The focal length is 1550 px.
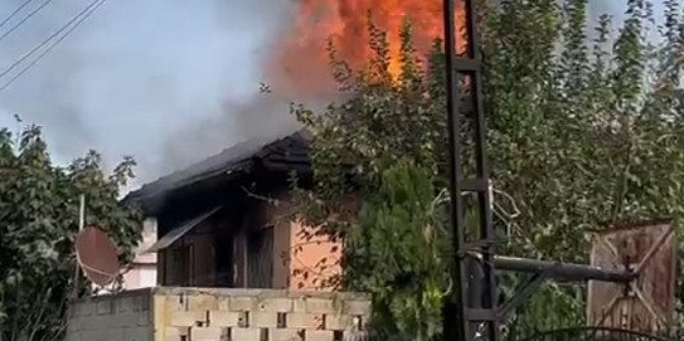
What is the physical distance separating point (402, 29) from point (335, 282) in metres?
4.14

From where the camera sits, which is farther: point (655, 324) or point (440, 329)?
point (440, 329)

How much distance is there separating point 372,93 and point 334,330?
398 cm

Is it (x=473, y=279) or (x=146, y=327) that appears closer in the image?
(x=473, y=279)

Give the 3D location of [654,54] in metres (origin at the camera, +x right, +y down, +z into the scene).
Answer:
(4.51, -1.67, 22.45)

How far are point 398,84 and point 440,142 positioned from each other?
1175 mm

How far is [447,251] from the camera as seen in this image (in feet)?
68.3

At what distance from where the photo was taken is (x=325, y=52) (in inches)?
1102

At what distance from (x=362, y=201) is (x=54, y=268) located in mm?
7908

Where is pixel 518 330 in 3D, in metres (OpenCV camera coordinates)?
(2.12, 1.92, 18.70)

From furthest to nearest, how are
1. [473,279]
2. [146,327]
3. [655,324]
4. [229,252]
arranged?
1. [229,252]
2. [146,327]
3. [655,324]
4. [473,279]

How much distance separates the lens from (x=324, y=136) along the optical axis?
76.6 feet

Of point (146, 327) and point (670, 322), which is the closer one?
point (670, 322)

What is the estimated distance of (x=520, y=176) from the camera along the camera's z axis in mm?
21550

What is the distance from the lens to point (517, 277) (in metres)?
20.2

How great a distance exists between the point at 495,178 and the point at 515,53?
6.64 feet

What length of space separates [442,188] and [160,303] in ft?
15.6

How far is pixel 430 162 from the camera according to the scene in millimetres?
22520

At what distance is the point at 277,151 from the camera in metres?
27.3

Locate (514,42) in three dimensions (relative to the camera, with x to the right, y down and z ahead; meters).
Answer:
(2.51, -1.87, 22.55)

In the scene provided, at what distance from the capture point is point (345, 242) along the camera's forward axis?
2222 centimetres

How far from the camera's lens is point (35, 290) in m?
28.5

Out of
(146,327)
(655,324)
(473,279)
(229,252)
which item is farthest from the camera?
(229,252)
